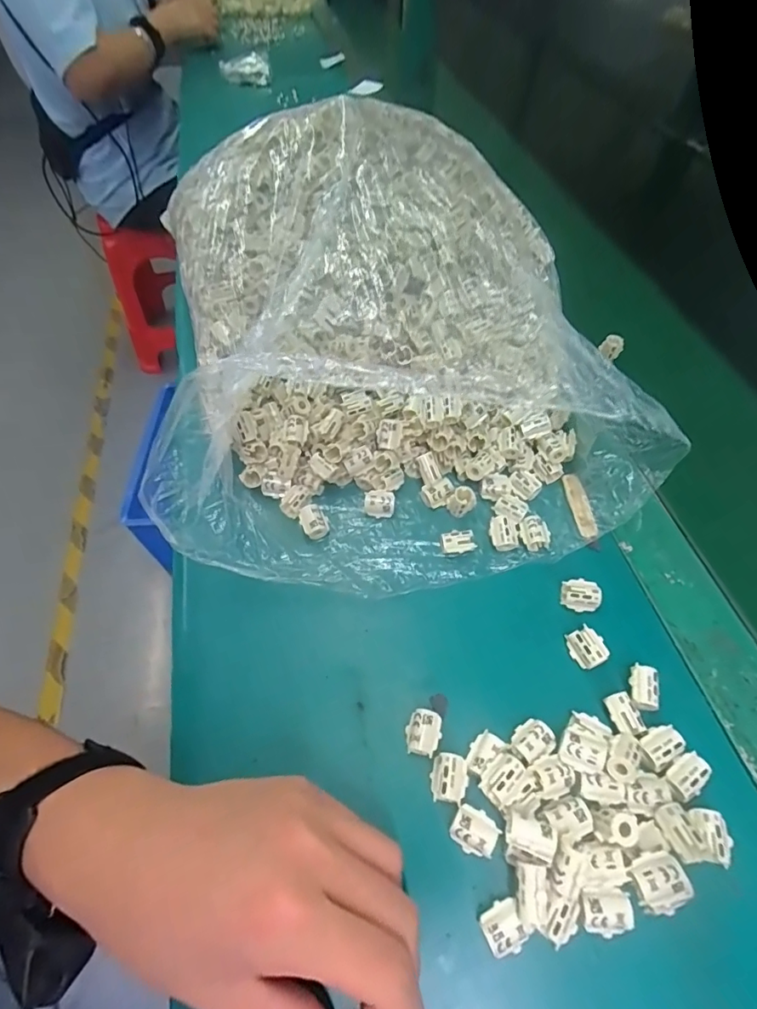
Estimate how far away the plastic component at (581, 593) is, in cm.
31.0
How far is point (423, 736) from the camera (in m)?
0.265
